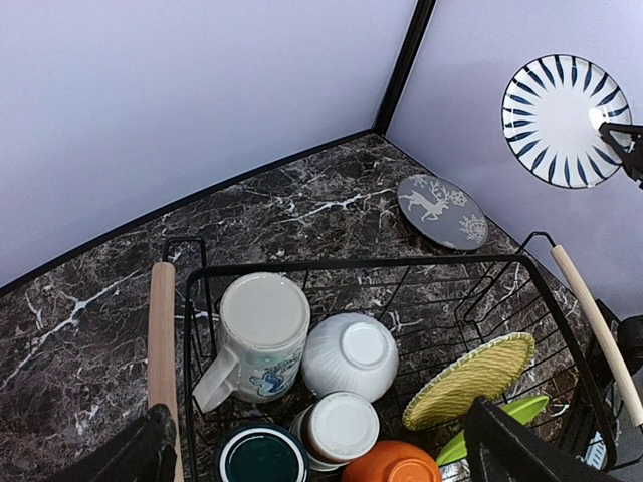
The move from the patterned mug at (262, 330) to the white bowl at (352, 348) in camera left/right, up/down and forward/back is 3 in right, 2 in down and 3 in forward.
If the robot picked up the woven yellow plate at (489, 369), it would carry it to the white bowl at (352, 348) by moving it to the left in the frame.
